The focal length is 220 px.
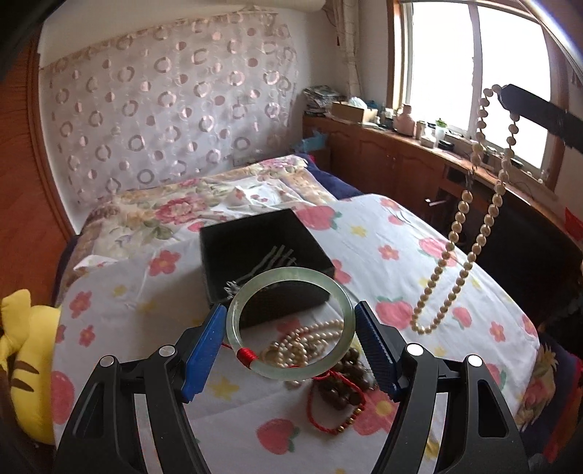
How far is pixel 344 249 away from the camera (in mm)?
329

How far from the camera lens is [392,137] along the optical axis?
1260mm

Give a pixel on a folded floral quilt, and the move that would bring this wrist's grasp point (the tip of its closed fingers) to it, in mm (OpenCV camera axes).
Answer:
(182,208), offset (-518, -224, 842)

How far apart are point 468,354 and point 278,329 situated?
0.233 m

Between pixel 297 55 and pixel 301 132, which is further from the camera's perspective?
pixel 301 132

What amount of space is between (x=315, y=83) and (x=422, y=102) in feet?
3.552

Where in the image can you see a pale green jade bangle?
(288, 370)

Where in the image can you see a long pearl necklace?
(460, 218)

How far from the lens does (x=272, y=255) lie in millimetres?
278

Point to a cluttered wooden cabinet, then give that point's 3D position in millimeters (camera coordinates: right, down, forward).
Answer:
(383, 153), at (644, -661, 1379)

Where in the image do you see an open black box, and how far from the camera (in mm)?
(255, 241), 307 mm

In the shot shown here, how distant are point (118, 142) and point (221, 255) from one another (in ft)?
6.258

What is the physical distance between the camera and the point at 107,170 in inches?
53.74

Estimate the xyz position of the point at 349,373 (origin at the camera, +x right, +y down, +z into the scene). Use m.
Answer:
(0.049, 0.106, 0.164)

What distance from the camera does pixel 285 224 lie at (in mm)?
310

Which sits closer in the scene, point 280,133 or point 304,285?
point 304,285

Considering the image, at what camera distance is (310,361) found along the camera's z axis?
7.81 inches

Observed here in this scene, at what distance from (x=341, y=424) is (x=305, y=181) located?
44.66 inches

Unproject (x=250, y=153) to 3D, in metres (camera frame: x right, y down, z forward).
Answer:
(-0.385, -0.904, 1.986)

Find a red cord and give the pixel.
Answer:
(328, 423)

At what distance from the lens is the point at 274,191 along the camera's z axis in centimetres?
107.9

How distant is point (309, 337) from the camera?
0.707 ft

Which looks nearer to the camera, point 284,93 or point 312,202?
point 312,202
